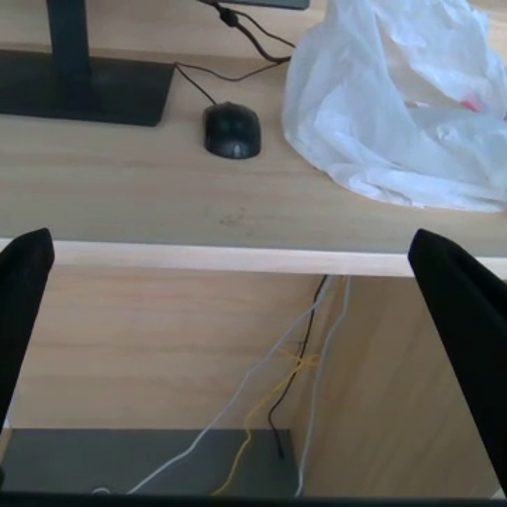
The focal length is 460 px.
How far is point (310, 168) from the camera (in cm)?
39.3
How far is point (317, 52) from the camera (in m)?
0.45
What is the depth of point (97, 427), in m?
1.20
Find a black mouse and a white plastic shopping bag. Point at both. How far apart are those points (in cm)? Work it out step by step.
Black mouse: at (231, 120), depth ~ 40.3 cm
White plastic shopping bag: at (431, 128), depth ~ 32.9 cm
Difference across the image ~ 14.2 cm
Depth difference = 40.3 - 32.9 = 7.4 cm
Total distance = sqrt(difference across the image**2 + depth difference**2) = sqrt(14.2**2 + 7.4**2) = 16.0 cm
